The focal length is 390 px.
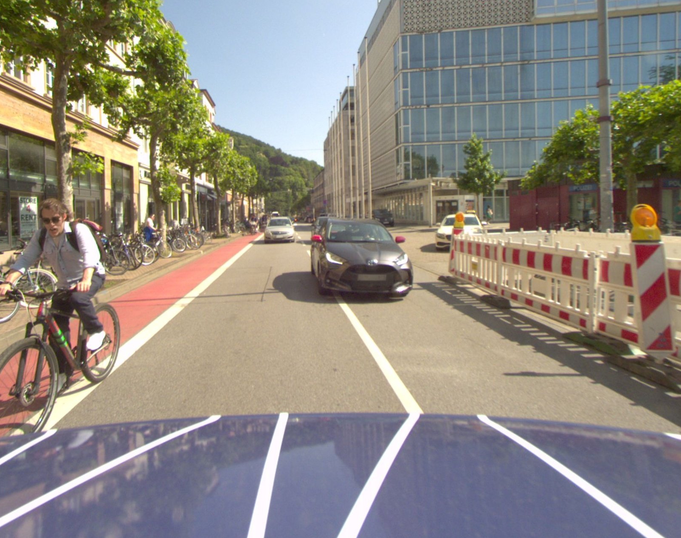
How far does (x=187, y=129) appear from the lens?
12.1 metres

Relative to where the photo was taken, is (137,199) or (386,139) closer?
(137,199)

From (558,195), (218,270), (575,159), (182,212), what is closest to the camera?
(218,270)

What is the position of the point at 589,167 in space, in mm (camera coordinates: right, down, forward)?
(11158, -4759, 19116)

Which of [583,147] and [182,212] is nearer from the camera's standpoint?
[583,147]

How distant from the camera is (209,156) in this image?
1964 centimetres

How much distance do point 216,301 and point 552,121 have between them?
4764 cm

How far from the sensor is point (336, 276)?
7666 millimetres

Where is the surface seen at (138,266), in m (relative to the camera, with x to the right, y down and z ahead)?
(-6.65, -0.04, 11.87)

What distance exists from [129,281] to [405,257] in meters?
10.1

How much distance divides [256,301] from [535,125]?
46034 millimetres

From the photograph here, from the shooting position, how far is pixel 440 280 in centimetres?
1079

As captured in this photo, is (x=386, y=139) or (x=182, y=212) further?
(x=386, y=139)

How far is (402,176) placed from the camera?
146ft

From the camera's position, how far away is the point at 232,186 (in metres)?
32.2

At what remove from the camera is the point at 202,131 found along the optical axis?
14.9 m

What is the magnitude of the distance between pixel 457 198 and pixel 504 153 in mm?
11301

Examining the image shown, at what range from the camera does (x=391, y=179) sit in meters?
49.6

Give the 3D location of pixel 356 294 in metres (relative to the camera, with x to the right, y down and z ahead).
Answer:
(0.27, 0.52, 8.48)

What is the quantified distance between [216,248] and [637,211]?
18184 mm

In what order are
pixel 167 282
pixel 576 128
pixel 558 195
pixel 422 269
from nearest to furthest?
pixel 167 282 < pixel 422 269 < pixel 576 128 < pixel 558 195

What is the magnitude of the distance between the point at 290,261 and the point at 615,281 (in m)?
10.5

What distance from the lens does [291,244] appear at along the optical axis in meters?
21.0
